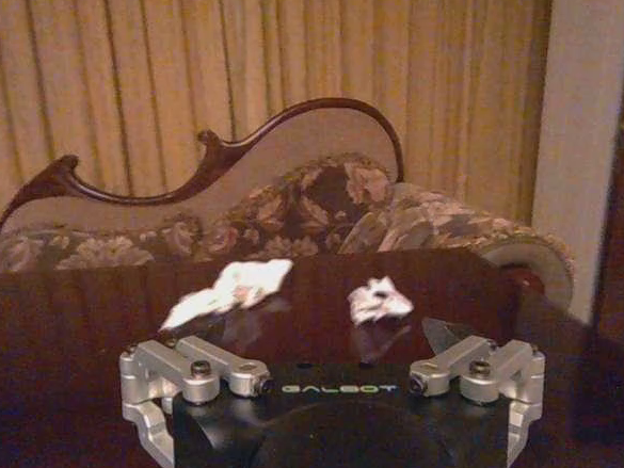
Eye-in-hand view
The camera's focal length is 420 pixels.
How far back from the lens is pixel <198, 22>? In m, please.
2.03

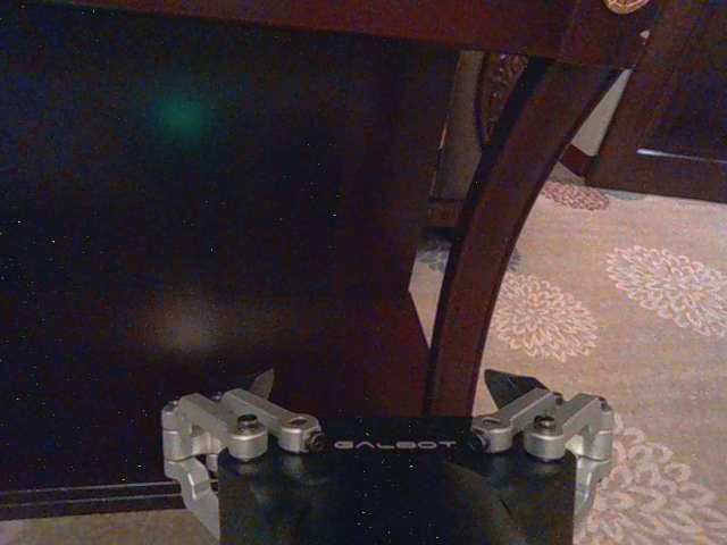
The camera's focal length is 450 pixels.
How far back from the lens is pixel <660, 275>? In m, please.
1.36

